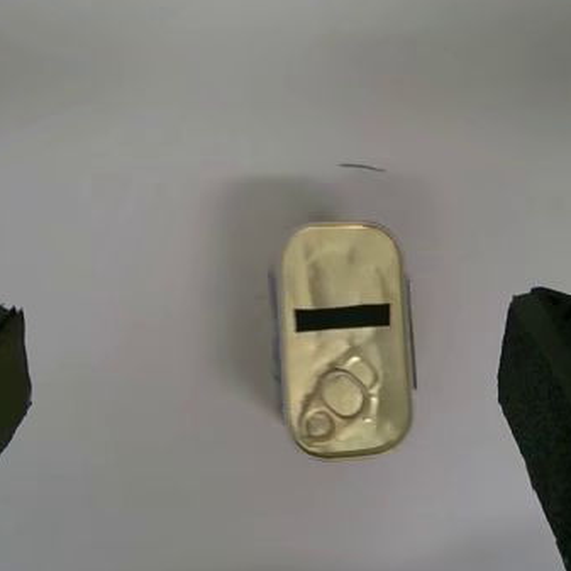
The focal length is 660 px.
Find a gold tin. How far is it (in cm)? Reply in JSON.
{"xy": [344, 290], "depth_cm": 27.7}
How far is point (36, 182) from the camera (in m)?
0.31
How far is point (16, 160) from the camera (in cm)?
31.0
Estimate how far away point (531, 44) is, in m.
0.38
